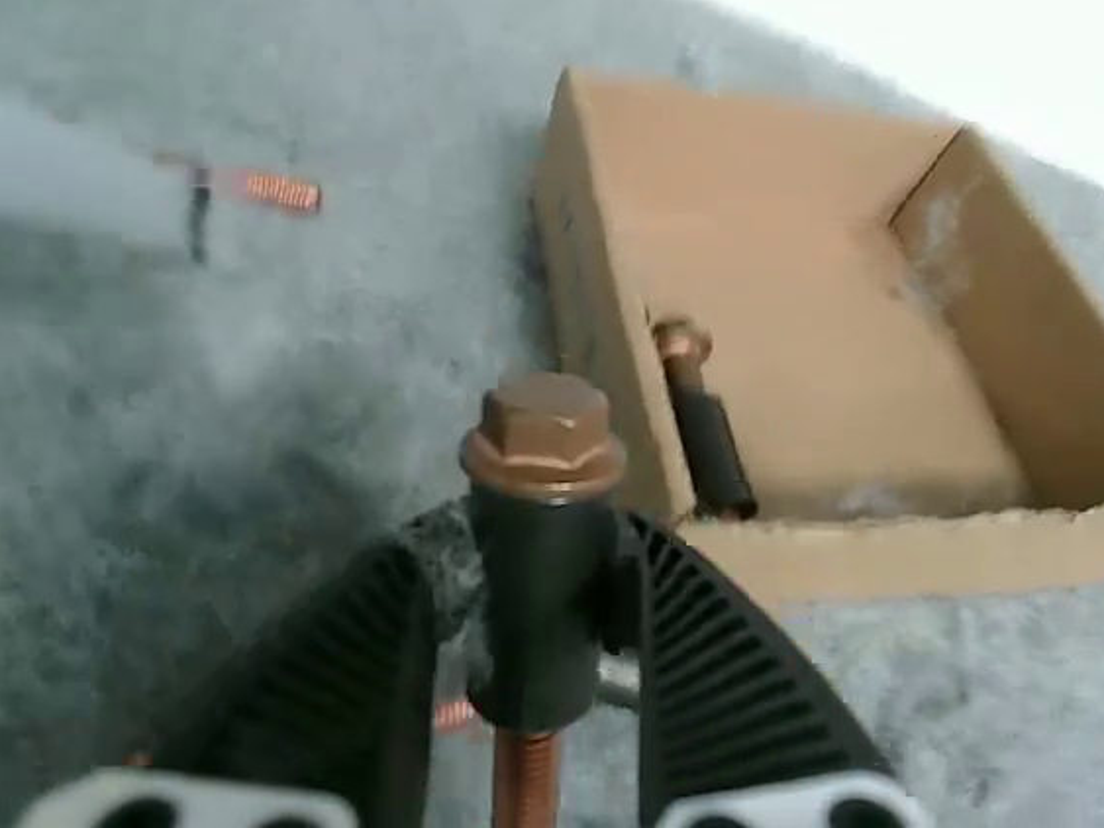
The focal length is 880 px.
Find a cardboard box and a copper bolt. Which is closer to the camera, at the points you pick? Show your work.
Cardboard box: pixel (920, 377), depth: about 29.7 cm
Copper bolt: pixel (528, 758), depth: about 11.9 cm
Compare the depths: 11.9 < 29.7
Closer: copper bolt
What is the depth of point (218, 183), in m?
0.265
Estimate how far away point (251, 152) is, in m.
0.279
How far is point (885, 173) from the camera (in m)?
0.327
